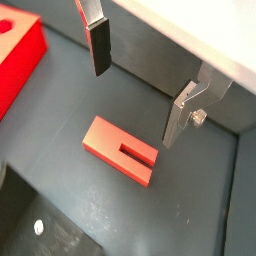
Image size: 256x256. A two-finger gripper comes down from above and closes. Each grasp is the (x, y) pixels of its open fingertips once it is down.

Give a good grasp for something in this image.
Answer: [[109, 176], [129, 130]]

